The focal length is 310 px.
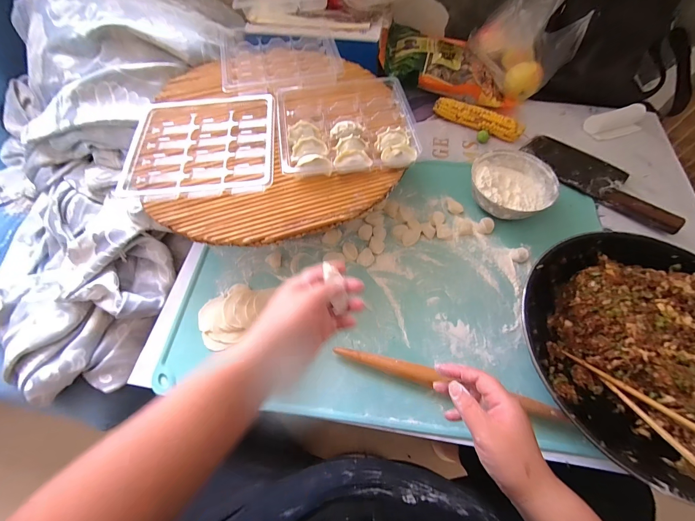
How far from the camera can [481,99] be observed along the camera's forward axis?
27.47 inches

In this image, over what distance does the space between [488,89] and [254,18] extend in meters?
0.539

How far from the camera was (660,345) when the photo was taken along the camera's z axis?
382mm

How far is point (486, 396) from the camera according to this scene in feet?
1.001

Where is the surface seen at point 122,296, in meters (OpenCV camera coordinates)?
(-0.408, 0.065, 0.557)

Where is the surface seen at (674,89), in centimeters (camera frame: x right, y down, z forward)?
(79.4, -41.4, 74.5)

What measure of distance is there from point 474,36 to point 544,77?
0.623ft

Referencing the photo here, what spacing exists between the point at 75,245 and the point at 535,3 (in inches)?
41.11

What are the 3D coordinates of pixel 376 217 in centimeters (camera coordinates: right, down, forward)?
(5.3, -7.8, 55.8)

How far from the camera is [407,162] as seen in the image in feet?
1.473

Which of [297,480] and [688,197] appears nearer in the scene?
[297,480]

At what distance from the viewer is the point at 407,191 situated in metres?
0.596

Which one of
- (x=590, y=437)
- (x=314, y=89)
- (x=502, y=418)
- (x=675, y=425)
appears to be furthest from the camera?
(x=314, y=89)

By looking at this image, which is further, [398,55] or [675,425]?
[398,55]

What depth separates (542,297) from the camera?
0.455m

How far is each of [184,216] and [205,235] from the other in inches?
1.85

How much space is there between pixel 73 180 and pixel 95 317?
1.044 ft

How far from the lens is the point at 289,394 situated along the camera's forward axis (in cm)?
41.1

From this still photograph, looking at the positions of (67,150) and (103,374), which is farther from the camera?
(67,150)

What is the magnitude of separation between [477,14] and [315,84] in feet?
1.705

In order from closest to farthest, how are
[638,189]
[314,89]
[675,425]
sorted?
[675,425] < [314,89] < [638,189]

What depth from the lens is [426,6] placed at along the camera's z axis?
761 mm

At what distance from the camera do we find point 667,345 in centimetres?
38.0
